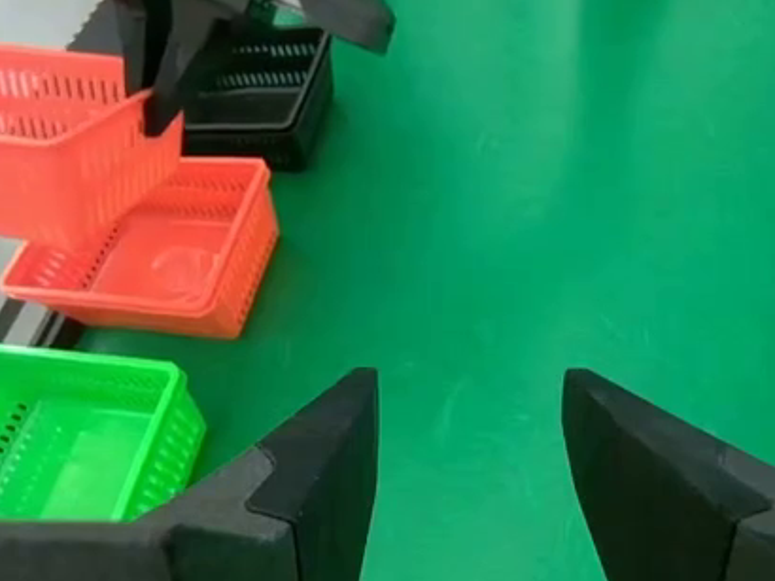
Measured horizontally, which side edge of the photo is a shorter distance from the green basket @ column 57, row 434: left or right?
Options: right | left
left
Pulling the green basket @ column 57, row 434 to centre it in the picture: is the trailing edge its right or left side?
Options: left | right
left
